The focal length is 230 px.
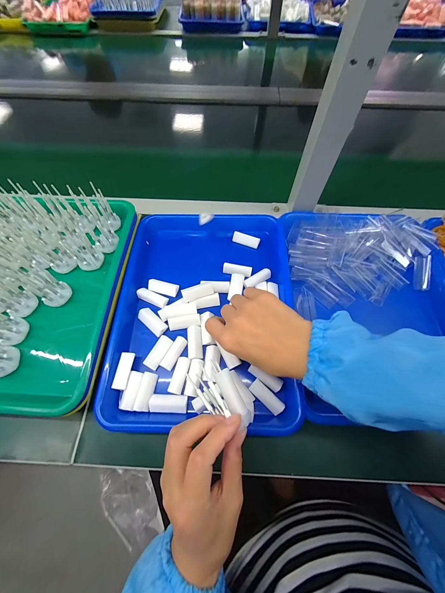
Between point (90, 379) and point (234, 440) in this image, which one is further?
point (90, 379)

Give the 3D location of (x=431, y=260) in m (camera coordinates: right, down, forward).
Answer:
(0.324, -0.056, 0.357)

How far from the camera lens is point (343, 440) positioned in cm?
28.6

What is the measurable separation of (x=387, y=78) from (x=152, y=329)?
1.540m

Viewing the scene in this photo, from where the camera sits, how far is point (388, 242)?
0.366 meters

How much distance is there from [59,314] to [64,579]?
85.6cm

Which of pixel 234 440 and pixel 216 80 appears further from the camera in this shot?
pixel 216 80

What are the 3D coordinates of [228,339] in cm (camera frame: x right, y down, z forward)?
(0.6, 4.7, 25.2)

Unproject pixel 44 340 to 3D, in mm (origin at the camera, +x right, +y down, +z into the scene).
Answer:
(-248, 62, 321)

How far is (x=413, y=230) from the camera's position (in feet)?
1.207

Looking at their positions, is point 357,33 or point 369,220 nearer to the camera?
point 357,33

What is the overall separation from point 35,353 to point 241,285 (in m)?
0.304

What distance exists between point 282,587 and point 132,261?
0.460 metres

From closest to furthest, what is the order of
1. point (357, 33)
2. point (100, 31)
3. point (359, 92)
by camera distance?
point (357, 33) → point (359, 92) → point (100, 31)

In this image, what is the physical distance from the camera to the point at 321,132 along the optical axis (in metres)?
0.305

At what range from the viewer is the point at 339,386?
0.192 metres

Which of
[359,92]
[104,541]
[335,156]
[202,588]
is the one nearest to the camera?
[202,588]

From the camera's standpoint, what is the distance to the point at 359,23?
0.217 m

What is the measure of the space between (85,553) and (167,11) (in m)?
1.916

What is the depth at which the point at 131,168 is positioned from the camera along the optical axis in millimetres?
1082

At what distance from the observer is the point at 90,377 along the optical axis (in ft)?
0.927

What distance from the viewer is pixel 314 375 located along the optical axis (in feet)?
0.670

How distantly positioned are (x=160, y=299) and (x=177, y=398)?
0.470 ft
